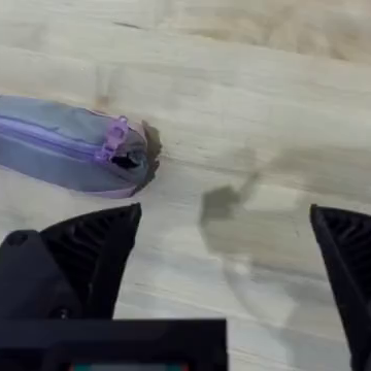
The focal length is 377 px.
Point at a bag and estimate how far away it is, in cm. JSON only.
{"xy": [32, 144], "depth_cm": 32.8}
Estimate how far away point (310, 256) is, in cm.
39.2
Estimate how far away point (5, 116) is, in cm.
32.6
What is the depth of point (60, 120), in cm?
33.5
